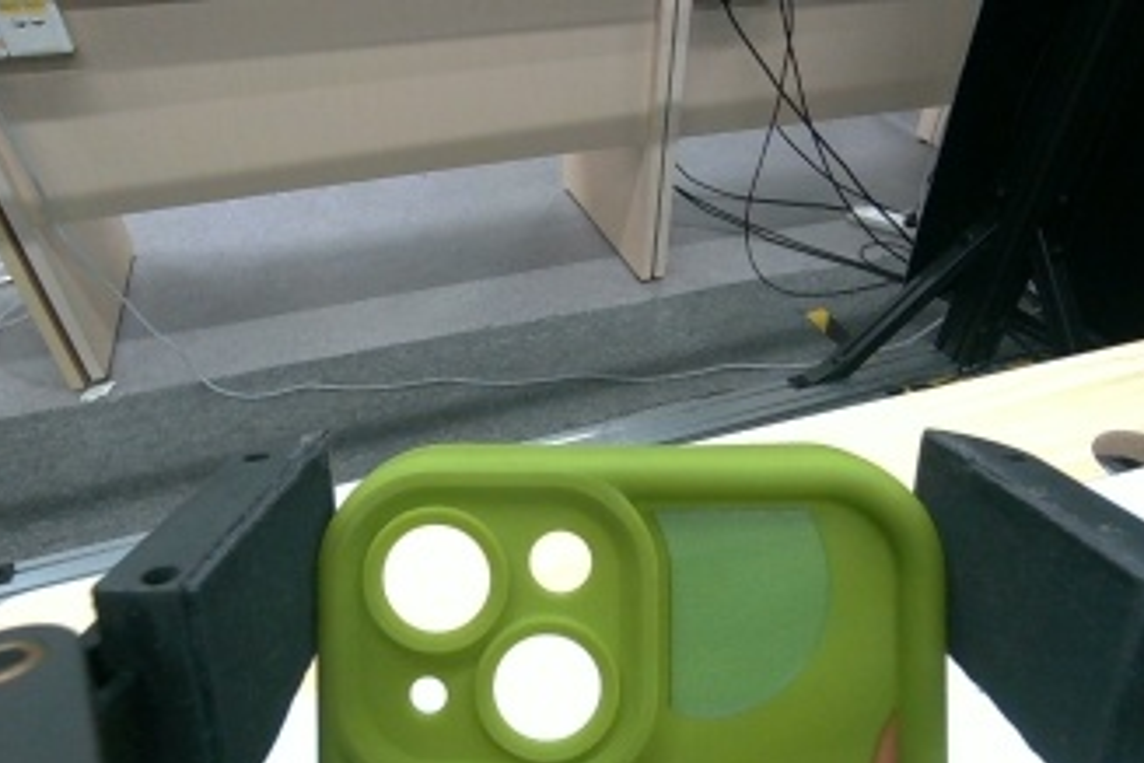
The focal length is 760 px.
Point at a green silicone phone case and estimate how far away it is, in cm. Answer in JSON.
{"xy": [715, 572], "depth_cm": 8.9}
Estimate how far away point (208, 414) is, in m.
1.412
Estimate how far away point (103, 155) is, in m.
1.233
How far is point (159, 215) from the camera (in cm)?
202.2
